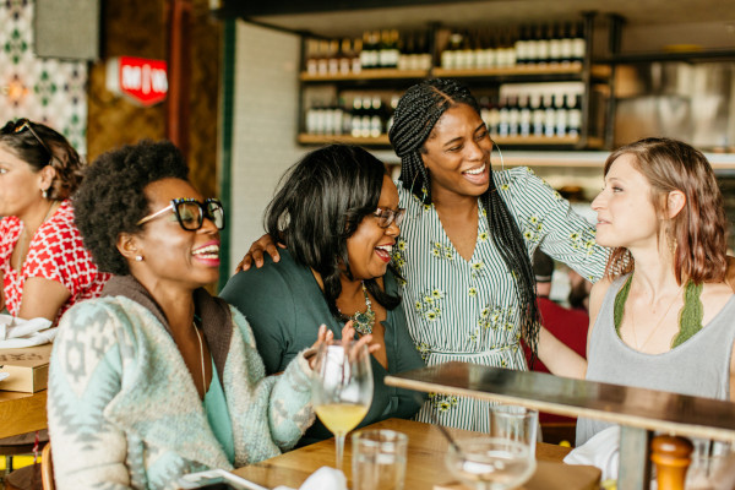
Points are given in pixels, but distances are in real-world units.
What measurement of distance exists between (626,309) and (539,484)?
74 cm

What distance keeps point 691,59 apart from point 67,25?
455cm

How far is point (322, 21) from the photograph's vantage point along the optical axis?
6223 millimetres

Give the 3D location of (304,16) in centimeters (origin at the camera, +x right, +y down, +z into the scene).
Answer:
(-47, -172, 602)

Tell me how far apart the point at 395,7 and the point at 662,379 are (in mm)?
3962

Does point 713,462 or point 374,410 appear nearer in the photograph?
point 713,462

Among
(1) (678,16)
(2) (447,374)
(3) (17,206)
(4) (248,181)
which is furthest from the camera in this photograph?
(4) (248,181)

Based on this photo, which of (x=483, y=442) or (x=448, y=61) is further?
(x=448, y=61)

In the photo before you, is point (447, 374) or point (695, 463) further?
point (447, 374)

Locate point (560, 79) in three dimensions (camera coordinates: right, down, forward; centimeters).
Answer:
(138, -118, 571)

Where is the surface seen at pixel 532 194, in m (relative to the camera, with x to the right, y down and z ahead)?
(0.54, -0.17, 2.61)

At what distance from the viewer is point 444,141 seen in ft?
8.09

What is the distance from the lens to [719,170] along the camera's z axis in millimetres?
5457

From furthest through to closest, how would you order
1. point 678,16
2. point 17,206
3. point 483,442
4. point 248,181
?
point 248,181 > point 678,16 > point 17,206 > point 483,442

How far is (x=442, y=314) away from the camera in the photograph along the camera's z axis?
8.04 ft

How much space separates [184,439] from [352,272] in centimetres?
73

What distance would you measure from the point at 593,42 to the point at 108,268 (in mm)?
4875

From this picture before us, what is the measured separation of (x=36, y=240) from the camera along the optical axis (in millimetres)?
2801

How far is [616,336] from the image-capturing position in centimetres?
206

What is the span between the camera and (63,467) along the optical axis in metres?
1.52

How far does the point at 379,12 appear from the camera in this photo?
18.9ft

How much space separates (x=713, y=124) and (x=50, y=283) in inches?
185

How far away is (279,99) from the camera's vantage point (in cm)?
693
